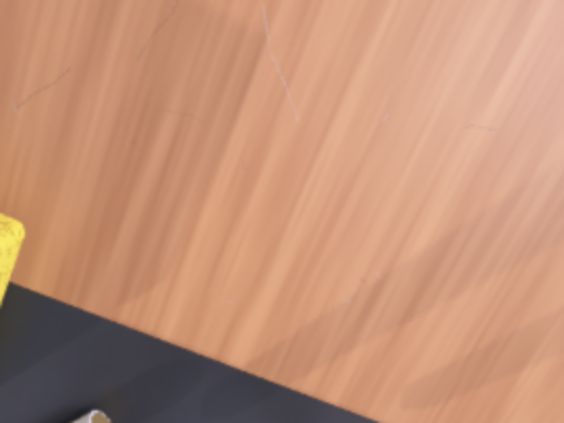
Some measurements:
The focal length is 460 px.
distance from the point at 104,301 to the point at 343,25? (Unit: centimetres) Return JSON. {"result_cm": 9.3}
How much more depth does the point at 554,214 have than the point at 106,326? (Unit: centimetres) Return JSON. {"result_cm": 2.3}
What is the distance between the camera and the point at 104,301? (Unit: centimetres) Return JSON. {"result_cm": 12.1}
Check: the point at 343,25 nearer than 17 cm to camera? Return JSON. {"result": true}
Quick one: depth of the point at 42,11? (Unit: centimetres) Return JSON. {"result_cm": 10.6}
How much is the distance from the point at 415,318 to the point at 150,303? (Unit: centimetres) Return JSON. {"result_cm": 7.7}
